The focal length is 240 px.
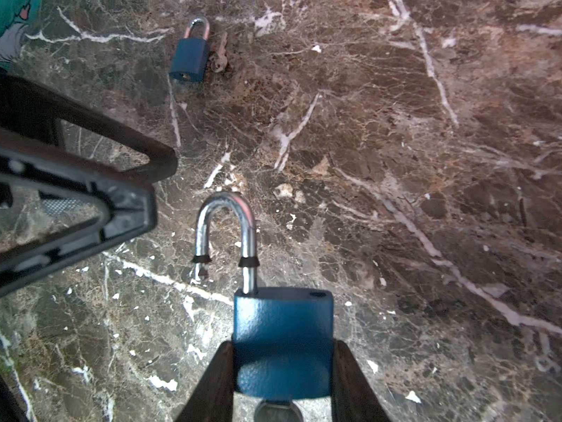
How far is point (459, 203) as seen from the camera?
16.2 centimetres

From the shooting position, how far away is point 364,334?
16.6cm

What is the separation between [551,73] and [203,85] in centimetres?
27.4

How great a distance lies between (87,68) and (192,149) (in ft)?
0.687

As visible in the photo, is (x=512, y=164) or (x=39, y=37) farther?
(x=39, y=37)

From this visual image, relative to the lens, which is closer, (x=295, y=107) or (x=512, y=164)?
(x=512, y=164)

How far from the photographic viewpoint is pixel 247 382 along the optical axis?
8.2 centimetres

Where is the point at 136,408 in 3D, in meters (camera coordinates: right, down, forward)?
(-0.134, 0.170, 0.212)

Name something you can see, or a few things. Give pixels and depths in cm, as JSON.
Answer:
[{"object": "blue padlock", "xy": [283, 329], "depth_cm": 8.2}, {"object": "silver key", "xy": [278, 408], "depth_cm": 8.4}]

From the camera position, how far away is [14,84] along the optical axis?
11.8cm

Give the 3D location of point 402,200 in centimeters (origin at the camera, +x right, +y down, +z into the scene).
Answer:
(8.8, -0.7, 17.3)

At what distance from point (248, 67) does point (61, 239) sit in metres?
0.218

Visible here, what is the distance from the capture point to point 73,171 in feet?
0.211

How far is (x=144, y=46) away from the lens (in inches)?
11.18

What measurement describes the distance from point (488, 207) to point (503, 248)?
0.084 ft

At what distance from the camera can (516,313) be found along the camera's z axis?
14.4 cm

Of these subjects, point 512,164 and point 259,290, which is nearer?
point 259,290

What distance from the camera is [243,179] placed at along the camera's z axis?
216mm
